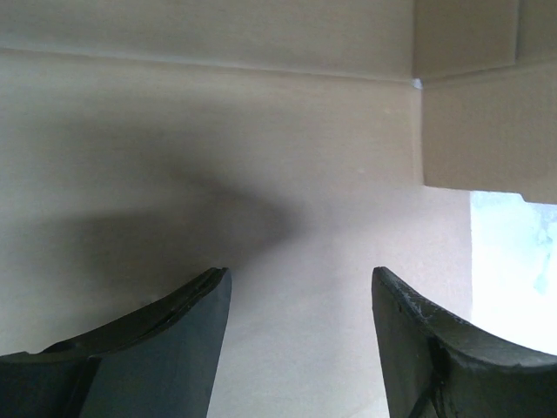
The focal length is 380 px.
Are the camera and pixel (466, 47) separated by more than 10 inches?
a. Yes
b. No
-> b
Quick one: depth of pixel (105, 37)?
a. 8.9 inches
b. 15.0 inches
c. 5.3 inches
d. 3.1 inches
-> c
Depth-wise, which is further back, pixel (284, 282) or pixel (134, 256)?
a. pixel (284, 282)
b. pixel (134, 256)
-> a
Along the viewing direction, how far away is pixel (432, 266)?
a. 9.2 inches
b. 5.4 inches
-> a
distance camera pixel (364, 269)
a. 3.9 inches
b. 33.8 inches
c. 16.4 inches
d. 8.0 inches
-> d
